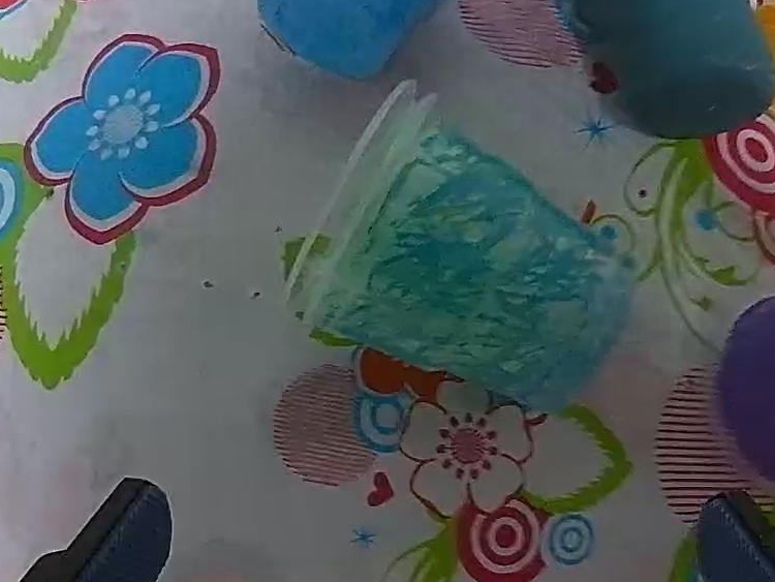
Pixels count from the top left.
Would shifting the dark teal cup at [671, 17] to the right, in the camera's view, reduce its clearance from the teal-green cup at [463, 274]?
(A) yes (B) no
B
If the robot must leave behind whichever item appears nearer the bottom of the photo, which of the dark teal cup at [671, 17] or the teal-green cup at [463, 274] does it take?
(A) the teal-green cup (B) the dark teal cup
B
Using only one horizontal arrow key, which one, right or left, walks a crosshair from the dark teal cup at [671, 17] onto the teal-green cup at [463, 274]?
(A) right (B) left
B
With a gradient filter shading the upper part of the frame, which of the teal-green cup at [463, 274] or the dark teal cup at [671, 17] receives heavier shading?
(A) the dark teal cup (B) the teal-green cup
A
